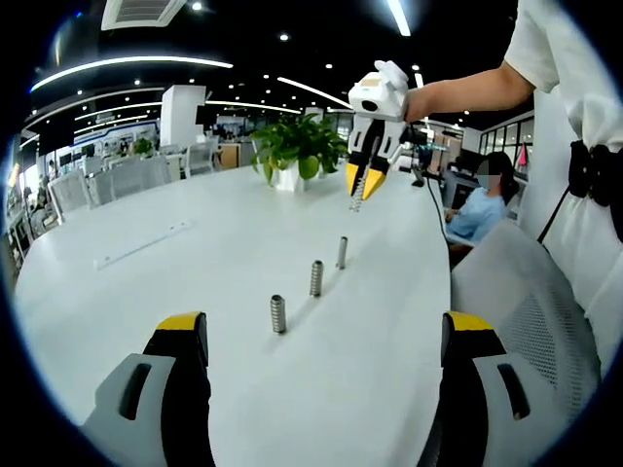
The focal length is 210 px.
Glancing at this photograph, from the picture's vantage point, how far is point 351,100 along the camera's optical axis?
0.244m

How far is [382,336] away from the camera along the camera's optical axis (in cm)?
22.6

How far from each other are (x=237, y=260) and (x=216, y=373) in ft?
0.714

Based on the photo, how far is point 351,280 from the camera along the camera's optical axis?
0.327 metres

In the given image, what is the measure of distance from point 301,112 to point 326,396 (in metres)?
6.639

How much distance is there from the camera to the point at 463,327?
7.4 centimetres

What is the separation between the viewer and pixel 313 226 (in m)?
0.505

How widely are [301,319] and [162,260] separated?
293mm

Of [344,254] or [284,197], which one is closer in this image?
[344,254]

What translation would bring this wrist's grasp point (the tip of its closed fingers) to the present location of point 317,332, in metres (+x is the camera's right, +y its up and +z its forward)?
(-0.006, -0.069, 0.113)

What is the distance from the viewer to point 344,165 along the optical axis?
157.3 centimetres

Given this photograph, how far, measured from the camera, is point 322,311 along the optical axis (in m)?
0.262

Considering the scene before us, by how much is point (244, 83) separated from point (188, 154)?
12.526 feet

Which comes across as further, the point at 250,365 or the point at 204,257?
the point at 204,257

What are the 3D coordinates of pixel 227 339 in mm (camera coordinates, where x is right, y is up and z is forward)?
(-109, -132, 200)

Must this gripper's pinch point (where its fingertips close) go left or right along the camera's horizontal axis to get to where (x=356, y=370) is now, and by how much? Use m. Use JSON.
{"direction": "right", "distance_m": 0.037}

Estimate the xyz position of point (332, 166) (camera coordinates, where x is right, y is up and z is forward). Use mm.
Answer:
(48, 232, 761)

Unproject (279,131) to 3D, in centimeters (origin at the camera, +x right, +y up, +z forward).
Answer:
(-14.2, 34.2, 67.1)

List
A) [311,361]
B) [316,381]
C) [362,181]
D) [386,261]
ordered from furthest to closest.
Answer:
[386,261]
[362,181]
[311,361]
[316,381]

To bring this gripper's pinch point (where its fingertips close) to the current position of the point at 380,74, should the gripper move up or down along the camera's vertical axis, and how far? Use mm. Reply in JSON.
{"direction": "up", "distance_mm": 262}

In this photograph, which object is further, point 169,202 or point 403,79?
point 169,202

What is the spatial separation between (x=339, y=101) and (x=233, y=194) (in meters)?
5.969

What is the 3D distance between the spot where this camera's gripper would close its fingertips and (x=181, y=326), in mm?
82

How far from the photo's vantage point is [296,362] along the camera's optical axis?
0.616 ft

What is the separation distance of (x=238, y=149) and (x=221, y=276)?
4454mm

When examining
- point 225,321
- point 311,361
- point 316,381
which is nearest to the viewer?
point 316,381

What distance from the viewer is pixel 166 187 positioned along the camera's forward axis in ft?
2.508
